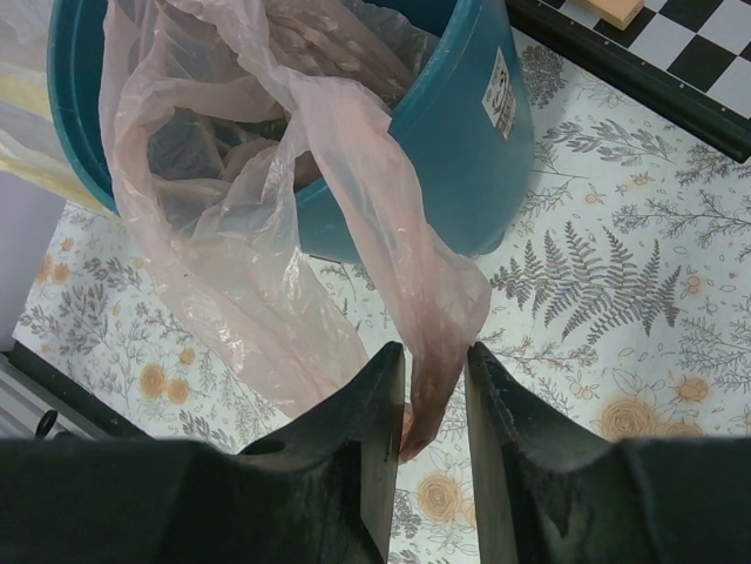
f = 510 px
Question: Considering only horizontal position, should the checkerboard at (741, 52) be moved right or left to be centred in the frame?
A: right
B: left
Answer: B: left

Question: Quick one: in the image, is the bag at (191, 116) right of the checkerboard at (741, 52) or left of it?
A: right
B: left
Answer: B: left

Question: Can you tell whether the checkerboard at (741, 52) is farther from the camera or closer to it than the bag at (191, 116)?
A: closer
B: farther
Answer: B: farther

